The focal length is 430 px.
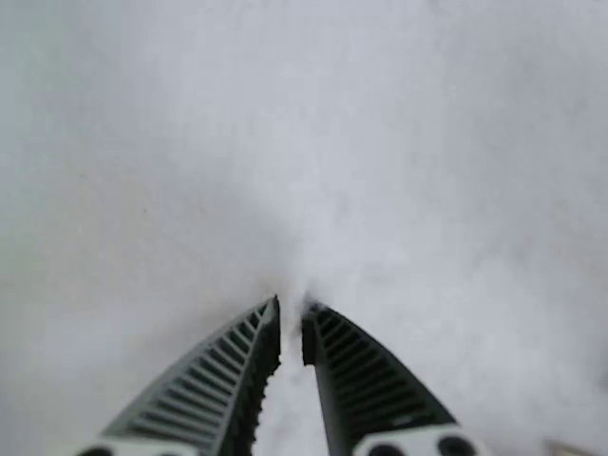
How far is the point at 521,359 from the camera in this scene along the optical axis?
0.455 feet

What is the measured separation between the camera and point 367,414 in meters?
0.087

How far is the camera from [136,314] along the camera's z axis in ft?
0.452

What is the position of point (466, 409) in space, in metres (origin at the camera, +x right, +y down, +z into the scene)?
(0.052, 0.058, 0.139)

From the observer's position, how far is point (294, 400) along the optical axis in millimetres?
139

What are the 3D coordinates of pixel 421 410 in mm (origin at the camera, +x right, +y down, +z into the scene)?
(23, 36, 86)

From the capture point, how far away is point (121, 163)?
5.39 inches

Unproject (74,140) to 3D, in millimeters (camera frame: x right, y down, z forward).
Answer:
(-73, -28, 137)

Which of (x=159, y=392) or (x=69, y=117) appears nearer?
(x=159, y=392)

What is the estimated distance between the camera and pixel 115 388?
13.8cm

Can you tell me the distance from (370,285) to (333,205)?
0.092 ft

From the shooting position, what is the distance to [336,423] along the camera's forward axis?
0.088 m

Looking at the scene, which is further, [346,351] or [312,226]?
[312,226]

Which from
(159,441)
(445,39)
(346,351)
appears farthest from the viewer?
(445,39)

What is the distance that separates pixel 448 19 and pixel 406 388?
0.368 feet

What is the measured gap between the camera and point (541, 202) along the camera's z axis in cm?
13.7

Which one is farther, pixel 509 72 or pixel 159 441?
pixel 509 72

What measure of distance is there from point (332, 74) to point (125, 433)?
0.112 meters

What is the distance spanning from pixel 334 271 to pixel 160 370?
0.065m

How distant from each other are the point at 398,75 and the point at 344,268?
64 millimetres

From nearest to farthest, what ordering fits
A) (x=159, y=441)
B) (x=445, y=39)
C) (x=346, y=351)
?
1. (x=159, y=441)
2. (x=346, y=351)
3. (x=445, y=39)

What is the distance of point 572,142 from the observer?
0.449 ft

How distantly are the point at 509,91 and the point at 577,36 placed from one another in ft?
0.092
